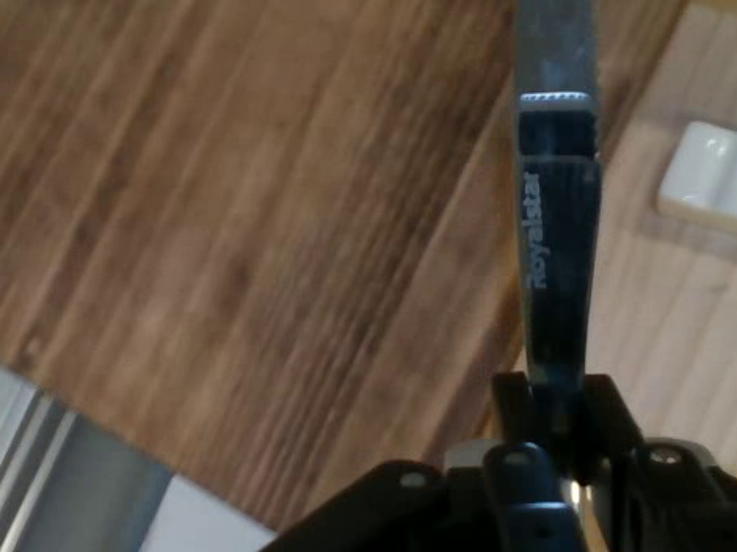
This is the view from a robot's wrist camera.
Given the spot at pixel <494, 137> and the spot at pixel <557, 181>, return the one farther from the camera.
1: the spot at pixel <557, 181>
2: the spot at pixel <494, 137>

2

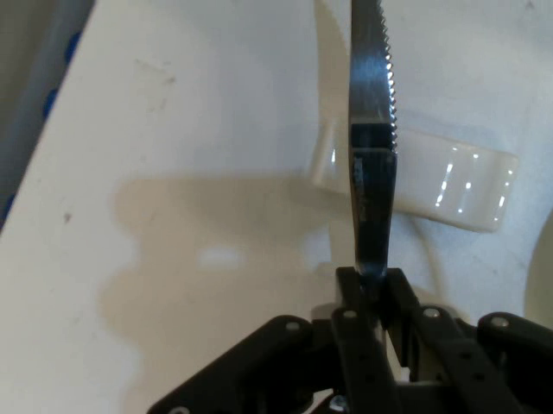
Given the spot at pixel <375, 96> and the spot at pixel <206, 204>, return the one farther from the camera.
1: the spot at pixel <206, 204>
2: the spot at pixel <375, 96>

1

